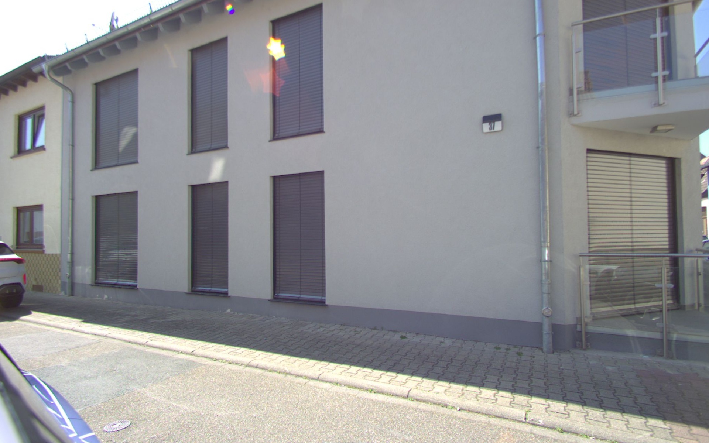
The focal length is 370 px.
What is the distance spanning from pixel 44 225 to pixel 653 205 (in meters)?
15.5

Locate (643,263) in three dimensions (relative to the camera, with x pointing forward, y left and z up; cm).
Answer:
(528, -422, -61)

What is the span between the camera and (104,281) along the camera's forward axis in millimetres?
9343

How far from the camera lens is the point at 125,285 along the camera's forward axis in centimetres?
901

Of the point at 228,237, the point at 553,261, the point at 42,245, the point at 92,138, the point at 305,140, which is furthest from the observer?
the point at 42,245

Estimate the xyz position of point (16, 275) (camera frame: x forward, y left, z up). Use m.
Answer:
(7.92, 7.15, -1.17)

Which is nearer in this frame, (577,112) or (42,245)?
(577,112)

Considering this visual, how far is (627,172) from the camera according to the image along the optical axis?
516 centimetres

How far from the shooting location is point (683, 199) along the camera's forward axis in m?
5.45

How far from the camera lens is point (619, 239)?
5097mm

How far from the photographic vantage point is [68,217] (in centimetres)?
995

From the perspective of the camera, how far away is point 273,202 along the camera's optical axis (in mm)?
6824

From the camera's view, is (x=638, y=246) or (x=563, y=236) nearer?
(x=563, y=236)

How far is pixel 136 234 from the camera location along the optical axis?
8.74 m

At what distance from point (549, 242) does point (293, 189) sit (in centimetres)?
416

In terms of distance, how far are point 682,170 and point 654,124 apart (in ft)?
3.91

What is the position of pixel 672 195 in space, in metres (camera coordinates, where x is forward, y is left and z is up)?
(5.42, -4.75, 0.35)

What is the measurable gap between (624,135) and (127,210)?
32.8 feet

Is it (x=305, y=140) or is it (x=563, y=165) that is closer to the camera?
(x=563, y=165)

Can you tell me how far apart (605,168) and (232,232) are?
20.2ft

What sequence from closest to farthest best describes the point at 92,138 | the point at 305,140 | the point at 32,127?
1. the point at 305,140
2. the point at 92,138
3. the point at 32,127

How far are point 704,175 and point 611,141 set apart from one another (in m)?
1.96

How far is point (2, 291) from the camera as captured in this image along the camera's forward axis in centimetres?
758
